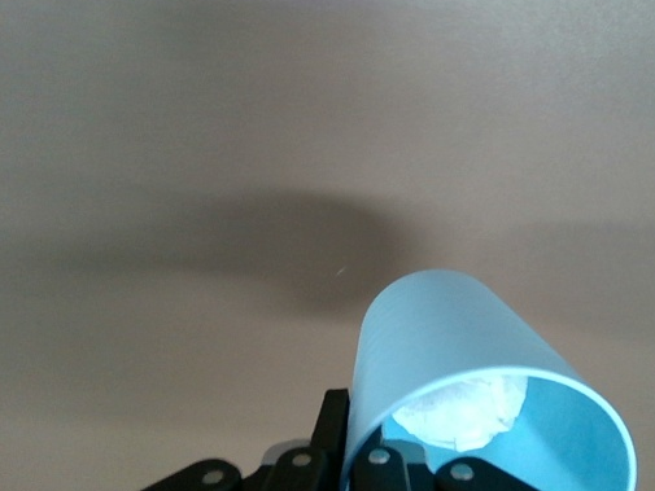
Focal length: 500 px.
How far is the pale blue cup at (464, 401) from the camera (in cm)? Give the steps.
Real size ~ 6.5 cm
Edge pixels: (352, 405), (602, 398)
Size in the image = sqrt((602 - 352)**2 + (405 - 398)**2) = 250 px
Depth = focal length * real size / size in the image = 500 * 6.5 / 250 = 13.0 cm
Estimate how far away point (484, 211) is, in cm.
25.6
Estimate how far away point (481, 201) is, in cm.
25.4
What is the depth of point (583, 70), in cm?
22.6
